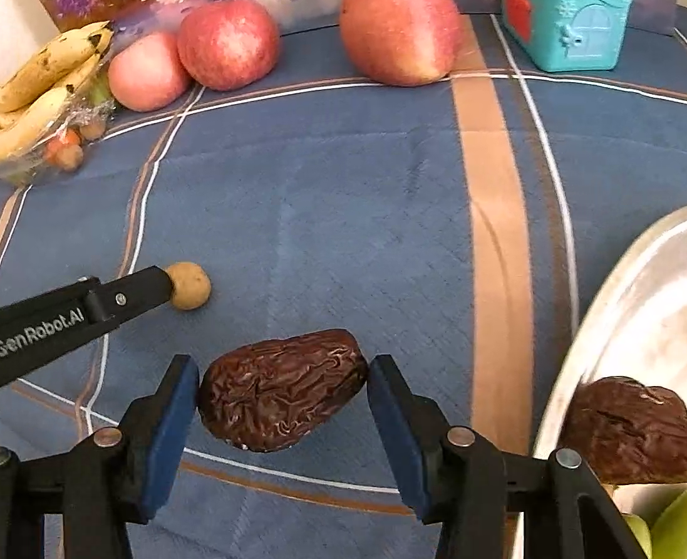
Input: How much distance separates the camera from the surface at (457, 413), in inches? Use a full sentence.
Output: The surface at (457, 413) is at a depth of 5.3 in.
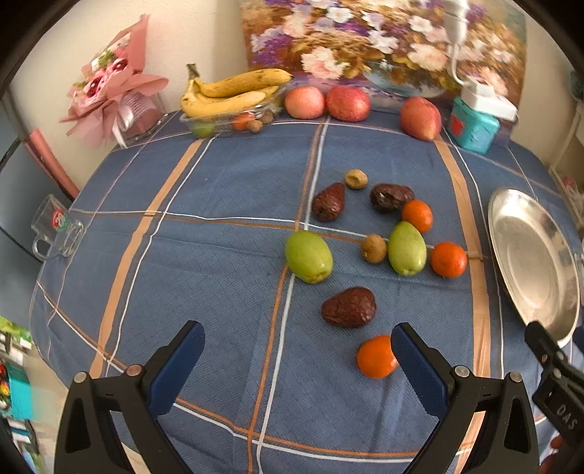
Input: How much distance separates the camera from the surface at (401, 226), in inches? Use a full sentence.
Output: The surface at (401, 226) is at a depth of 7.5 in.
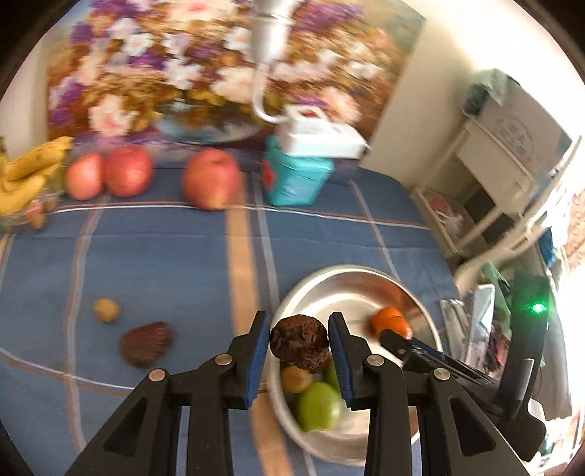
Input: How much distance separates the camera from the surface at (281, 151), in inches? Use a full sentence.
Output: The surface at (281, 151) is at a depth of 10.1 in.
